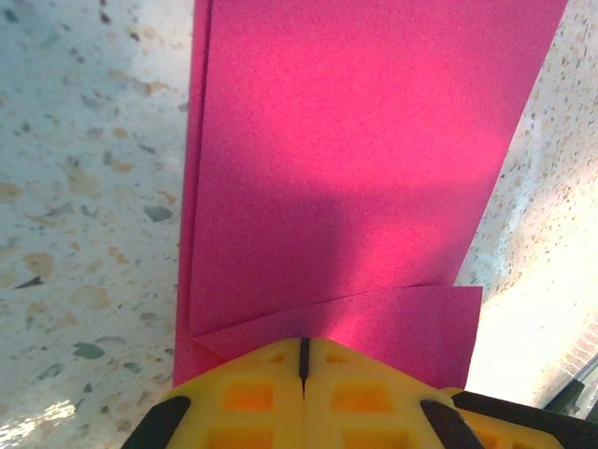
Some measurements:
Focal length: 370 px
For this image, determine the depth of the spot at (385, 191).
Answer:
3.5 inches.
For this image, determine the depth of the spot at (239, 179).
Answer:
2.5 inches.
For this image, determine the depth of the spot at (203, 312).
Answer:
2.8 inches.
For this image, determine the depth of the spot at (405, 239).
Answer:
4.0 inches.
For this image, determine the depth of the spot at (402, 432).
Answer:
2.2 inches.
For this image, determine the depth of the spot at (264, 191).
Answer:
2.7 inches.
